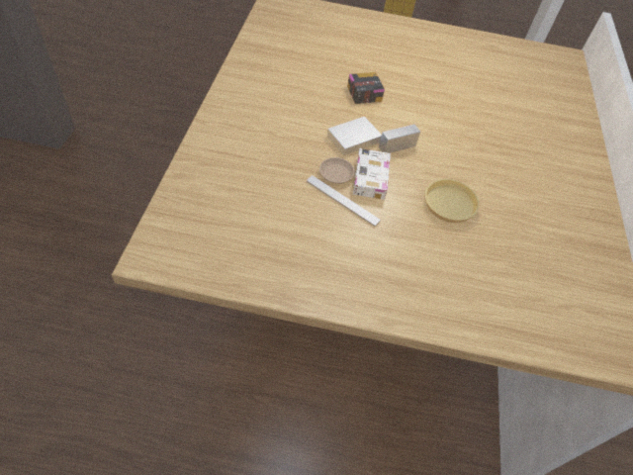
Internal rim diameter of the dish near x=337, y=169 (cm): 6.7 cm
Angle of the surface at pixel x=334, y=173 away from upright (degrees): 89 deg
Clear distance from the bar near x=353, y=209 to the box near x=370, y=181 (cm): 2.0 cm
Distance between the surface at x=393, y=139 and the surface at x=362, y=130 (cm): 7.7 cm
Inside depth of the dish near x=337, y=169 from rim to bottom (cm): 1.0 cm
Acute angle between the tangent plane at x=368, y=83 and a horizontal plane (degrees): 0 deg
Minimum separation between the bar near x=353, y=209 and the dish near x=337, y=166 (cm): 0.8 cm
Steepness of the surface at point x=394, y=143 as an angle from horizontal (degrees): 89 deg
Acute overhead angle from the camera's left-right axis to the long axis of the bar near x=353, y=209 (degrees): 39 deg
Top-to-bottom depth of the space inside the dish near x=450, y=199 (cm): 1.3 cm
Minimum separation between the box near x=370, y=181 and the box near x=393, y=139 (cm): 2.2 cm
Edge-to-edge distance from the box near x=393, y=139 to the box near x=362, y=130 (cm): 1.0 cm
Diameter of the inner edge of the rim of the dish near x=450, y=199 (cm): 10.2 cm
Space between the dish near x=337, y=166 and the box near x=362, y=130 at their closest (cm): 2.2 cm
